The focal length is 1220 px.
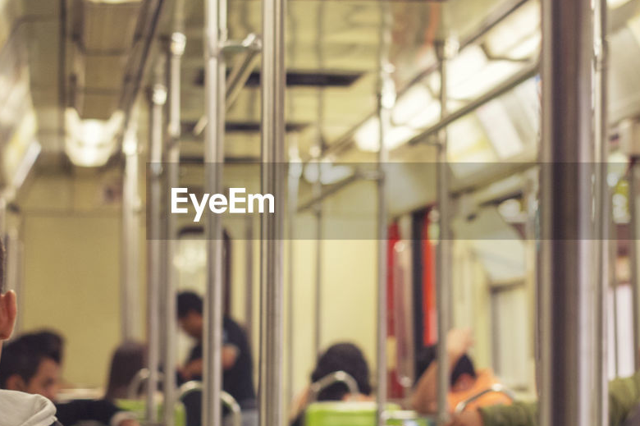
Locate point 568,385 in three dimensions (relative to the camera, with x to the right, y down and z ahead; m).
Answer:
(0.22, 0.15, 1.09)

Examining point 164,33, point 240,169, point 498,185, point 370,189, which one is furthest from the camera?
point 370,189

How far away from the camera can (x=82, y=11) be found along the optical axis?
5252 mm

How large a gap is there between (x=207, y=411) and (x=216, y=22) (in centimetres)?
107

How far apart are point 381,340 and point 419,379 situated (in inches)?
73.9

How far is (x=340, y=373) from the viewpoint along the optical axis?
6.40 metres

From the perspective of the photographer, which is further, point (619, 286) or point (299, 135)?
point (299, 135)

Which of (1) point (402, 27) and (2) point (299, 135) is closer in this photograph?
(1) point (402, 27)

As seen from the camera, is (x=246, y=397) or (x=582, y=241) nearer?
(x=582, y=241)

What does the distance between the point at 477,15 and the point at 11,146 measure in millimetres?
4098

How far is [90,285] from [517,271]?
17.2 ft

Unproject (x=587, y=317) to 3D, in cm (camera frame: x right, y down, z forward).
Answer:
(24, 9, 109)

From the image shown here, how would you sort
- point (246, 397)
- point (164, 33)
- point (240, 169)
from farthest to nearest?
point (246, 397)
point (164, 33)
point (240, 169)

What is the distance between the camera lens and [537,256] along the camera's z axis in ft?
3.56

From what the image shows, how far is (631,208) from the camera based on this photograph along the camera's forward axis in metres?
5.88

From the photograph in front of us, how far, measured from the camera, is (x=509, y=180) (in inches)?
302

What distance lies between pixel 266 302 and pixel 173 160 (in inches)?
115

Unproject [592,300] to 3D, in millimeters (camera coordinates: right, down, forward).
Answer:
(243, 79, 1100)

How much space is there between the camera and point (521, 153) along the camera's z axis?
23.7ft

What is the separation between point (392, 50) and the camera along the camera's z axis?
19.8 feet

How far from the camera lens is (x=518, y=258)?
823 cm

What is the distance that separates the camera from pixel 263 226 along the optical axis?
2.41 metres

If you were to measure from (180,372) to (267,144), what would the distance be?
5505 millimetres
